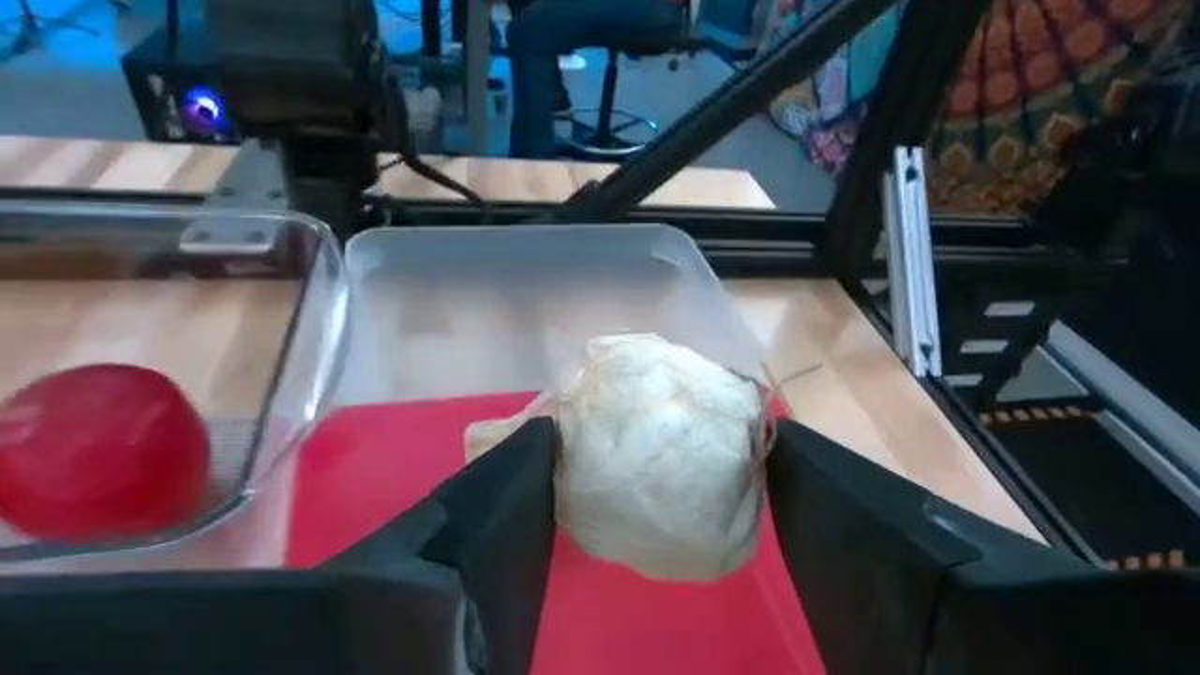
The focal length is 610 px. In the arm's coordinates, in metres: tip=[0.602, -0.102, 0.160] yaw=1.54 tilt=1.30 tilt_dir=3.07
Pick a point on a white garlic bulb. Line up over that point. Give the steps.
White garlic bulb: at (655, 477)
Spot straight below the gripper: (662, 450)
Error right in the picture ≈ -0.004 m
Error up in the picture ≈ -0.011 m
Picture right, in the arm's axes = (cos(yaw), sin(yaw)) = (cos(1.54), sin(1.54)) = (0.031, 1.000)
Picture up, in the arm's axes = (-sin(yaw), cos(yaw)) = (-1.000, 0.031)
Move = error right × picture right + error up × picture up = -0.004 × (0.031, 1.000) + (-0.011) × (-1.000, 0.031) = (0.011, -0.004) m
New position = tip + move = (0.602, -0.102) + (0.011, -0.004) = (0.613, -0.106) m
Distance to move = √(0.011² + (-0.004)²) = 0.012 m
Lined up to begin with (within 0.02 m)? 0.012 < 0.02, so yes
